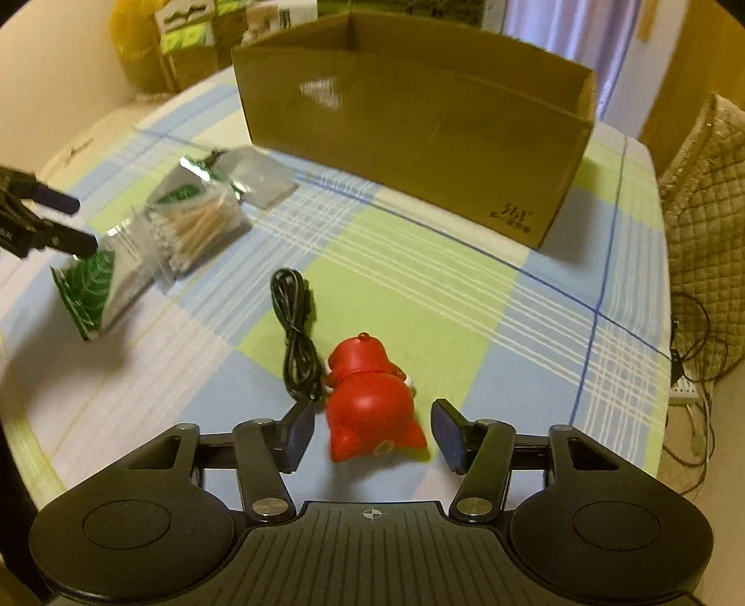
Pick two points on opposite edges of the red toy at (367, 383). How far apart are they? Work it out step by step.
Real size ≈ 5.8 cm
Endpoints: (359, 334), (379, 453)
Apparent size = √((379 − 359)² + (453 − 334)²) = 121 px
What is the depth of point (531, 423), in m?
0.201
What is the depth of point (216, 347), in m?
0.225
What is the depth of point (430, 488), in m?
0.182
